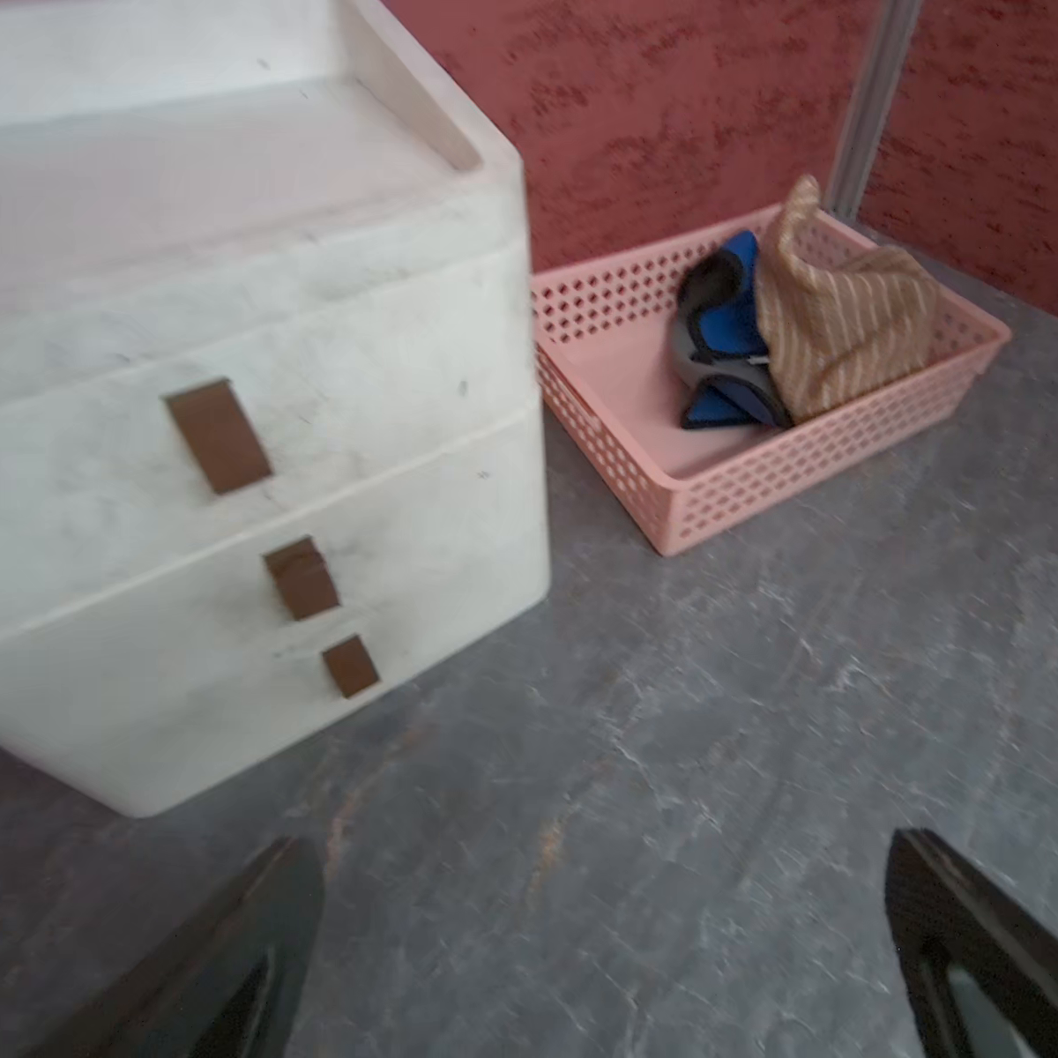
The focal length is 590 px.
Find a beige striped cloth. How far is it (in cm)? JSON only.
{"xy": [847, 324], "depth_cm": 49.8}
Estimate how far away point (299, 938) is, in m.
0.09
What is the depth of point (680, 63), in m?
0.55
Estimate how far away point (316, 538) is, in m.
0.26
